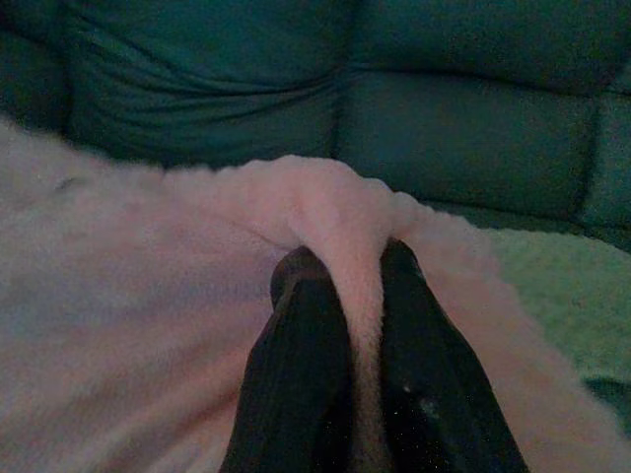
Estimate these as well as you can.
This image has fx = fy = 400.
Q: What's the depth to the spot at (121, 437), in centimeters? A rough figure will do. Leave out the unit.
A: 8
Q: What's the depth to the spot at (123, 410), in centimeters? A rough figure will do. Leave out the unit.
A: 8
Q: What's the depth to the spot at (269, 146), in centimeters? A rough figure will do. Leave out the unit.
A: 76
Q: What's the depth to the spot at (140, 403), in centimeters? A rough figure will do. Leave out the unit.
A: 8
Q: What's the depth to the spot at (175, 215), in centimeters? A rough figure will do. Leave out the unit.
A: 12
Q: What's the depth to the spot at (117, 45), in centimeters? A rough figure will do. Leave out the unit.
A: 68
